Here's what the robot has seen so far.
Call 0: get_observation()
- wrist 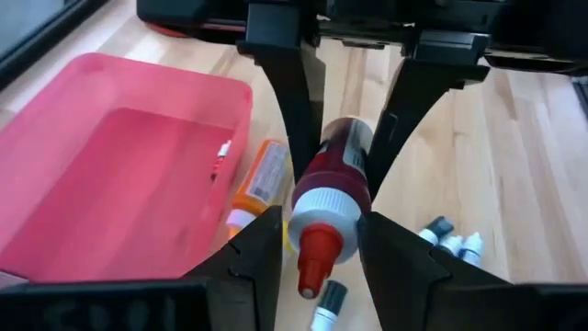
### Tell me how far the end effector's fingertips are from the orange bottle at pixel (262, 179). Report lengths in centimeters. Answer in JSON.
{"answer_cm": 16.8}

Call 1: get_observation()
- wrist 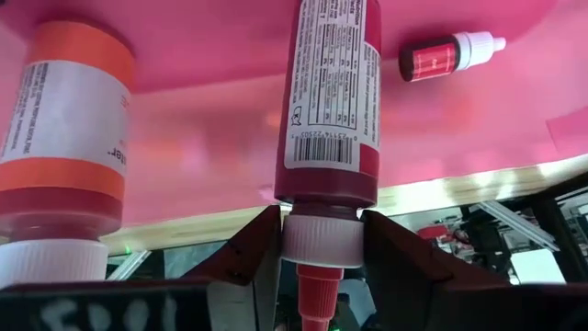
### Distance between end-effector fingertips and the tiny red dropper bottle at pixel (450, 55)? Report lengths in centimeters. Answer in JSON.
{"answer_cm": 10.0}

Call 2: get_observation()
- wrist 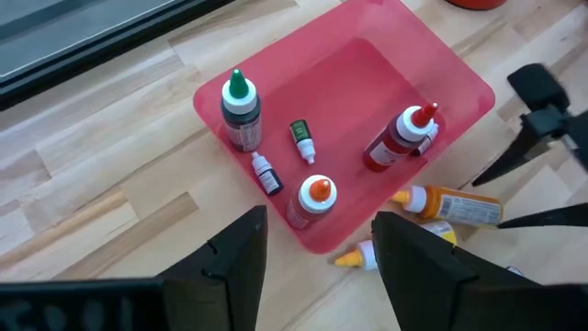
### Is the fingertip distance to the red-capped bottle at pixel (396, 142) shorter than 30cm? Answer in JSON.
{"answer": true}

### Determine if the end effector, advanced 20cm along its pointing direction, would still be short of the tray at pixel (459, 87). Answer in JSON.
{"answer": true}

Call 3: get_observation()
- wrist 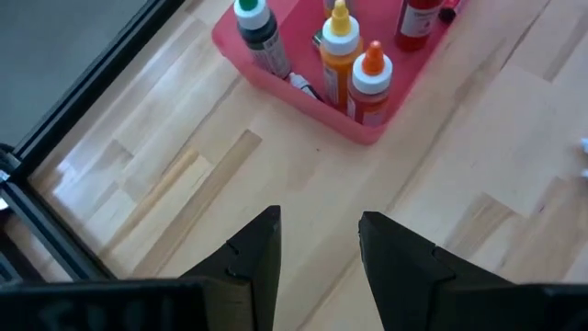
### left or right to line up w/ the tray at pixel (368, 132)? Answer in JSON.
{"answer": "right"}

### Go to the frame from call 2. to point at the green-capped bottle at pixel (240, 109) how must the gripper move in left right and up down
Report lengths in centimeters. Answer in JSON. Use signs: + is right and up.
{"right_cm": -5.5, "up_cm": 1.8}

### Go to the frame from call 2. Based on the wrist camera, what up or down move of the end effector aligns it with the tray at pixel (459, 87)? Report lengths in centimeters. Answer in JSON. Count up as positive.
{"up_cm": 2.7}

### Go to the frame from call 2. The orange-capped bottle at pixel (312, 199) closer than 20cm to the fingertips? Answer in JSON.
{"answer": true}

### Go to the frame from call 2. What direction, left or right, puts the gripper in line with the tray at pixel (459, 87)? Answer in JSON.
{"answer": "right"}

